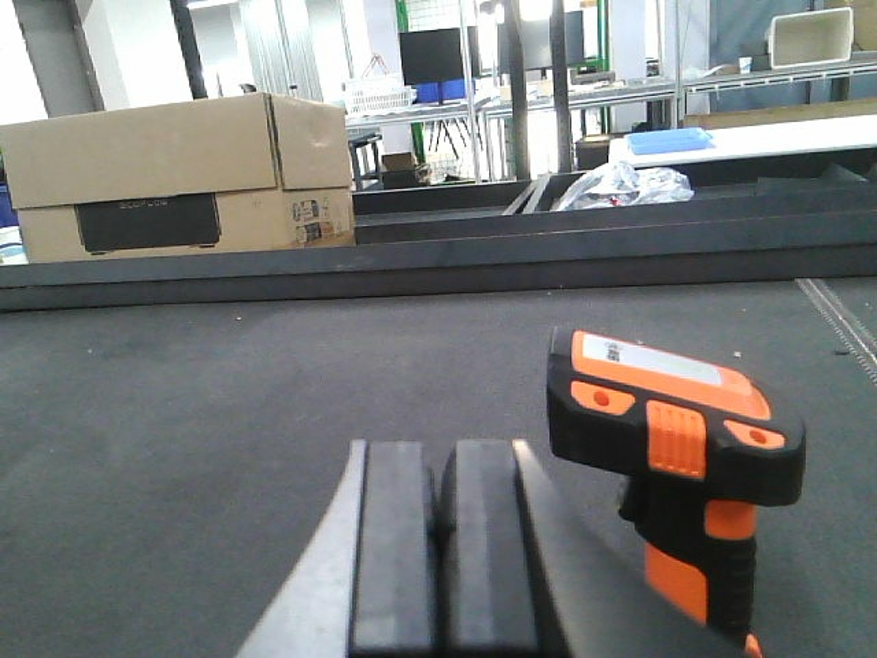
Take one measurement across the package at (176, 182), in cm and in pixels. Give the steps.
Real size: about 22.2 cm
Opposite edges: (171, 105), (182, 254)
Size in the image = sqrt((182 - 171)^2 + (254 - 105)^2) = 149 px
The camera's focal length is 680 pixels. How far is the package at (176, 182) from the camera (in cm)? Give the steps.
Depth = focal length * real size / size in the image = 680 * 22.2 / 149 = 101.3 cm
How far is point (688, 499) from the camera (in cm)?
27.8
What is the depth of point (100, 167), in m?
1.04
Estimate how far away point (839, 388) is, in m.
0.57
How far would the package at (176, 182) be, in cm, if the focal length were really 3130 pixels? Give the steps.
Depth = focal length * real size / size in the image = 3130 * 22.2 / 149 = 466.3 cm
